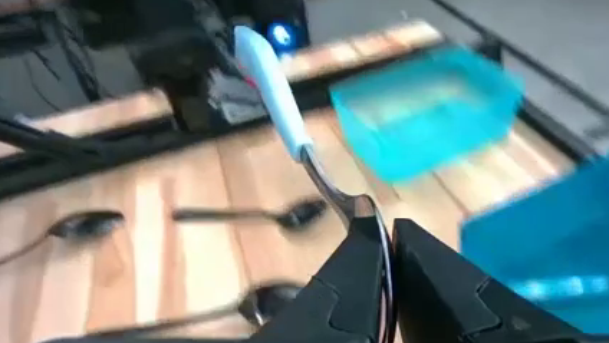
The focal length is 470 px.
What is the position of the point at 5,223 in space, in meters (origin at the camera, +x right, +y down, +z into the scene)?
(-0.330, 0.057, 0.549)

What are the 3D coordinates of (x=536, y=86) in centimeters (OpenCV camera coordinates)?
(107.3, -39.3, 205.4)

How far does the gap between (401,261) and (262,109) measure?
0.538m

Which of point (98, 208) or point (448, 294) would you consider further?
point (98, 208)

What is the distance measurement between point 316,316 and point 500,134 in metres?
0.496

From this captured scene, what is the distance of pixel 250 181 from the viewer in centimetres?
53.4

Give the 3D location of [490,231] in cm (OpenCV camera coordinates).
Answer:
(14.7, 4.7, 35.6)

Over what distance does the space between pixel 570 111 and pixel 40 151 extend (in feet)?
6.368

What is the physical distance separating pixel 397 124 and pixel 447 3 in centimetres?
272.5

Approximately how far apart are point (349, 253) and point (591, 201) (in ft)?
1.274

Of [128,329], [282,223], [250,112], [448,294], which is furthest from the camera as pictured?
[250,112]

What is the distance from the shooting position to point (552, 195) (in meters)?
0.363

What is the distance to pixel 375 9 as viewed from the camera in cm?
304.2

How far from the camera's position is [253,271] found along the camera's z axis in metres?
0.431

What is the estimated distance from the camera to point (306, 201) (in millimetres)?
475

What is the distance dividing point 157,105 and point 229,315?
401 millimetres

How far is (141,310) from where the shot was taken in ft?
1.377

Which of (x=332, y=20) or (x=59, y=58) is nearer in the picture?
(x=59, y=58)

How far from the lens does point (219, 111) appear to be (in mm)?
627

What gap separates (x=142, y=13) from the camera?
19.6cm

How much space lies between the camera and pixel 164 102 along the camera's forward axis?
0.706 m

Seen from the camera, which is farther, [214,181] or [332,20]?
[332,20]

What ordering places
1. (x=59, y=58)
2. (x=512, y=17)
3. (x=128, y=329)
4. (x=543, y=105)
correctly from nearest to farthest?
(x=128, y=329) < (x=59, y=58) < (x=543, y=105) < (x=512, y=17)
